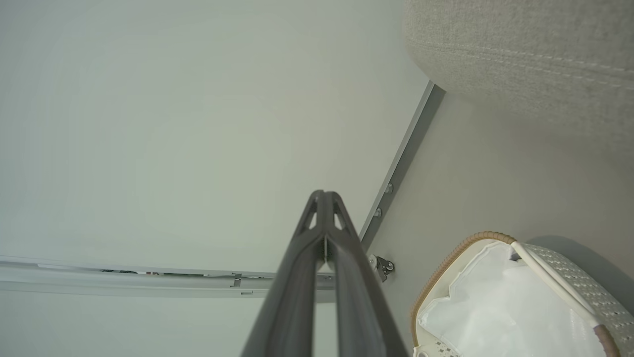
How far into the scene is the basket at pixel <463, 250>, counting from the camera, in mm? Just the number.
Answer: 390
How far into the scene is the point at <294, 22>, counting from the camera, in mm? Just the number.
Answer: 512
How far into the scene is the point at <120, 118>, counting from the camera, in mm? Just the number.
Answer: 532
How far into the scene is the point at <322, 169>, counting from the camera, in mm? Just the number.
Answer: 708
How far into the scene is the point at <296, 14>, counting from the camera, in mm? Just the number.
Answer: 506
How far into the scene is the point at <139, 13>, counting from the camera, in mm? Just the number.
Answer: 447
